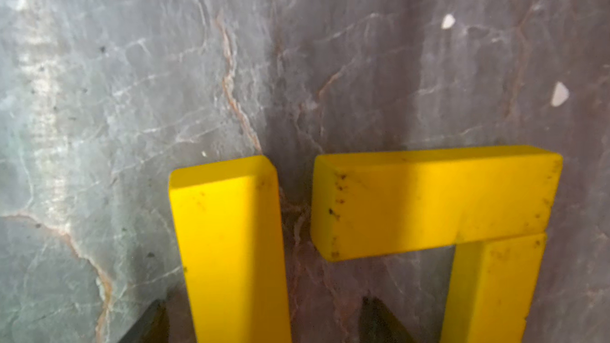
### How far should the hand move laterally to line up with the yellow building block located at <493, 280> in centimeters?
right 8.9 centimeters

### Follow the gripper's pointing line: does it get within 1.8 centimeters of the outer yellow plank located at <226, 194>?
no

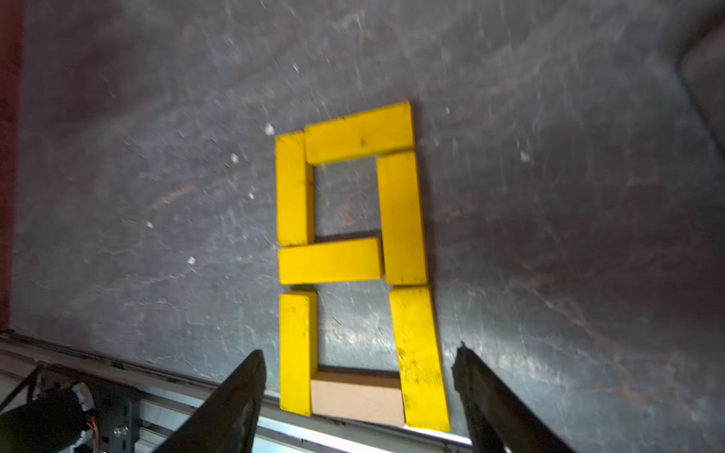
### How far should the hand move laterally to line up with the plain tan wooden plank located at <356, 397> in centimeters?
left 0.3 centimeters

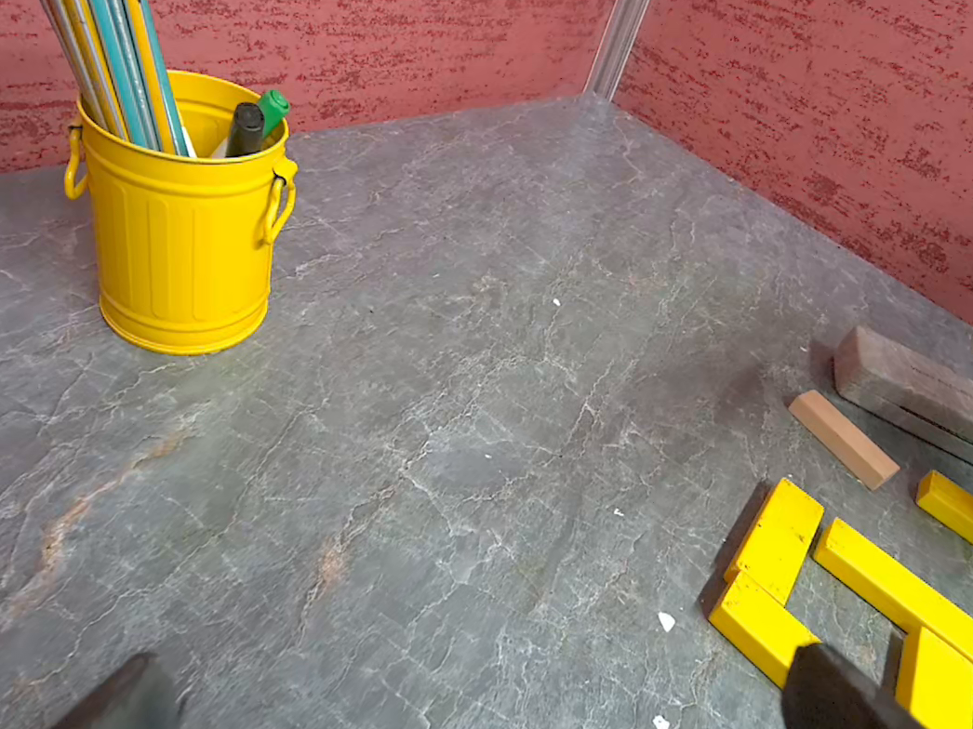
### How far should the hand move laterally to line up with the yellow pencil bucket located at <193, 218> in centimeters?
left 14.0 centimeters

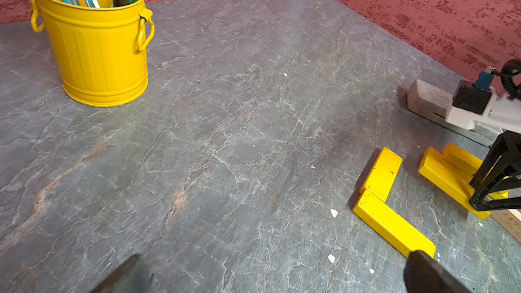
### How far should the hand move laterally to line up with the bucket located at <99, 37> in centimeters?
left 17.5 centimeters

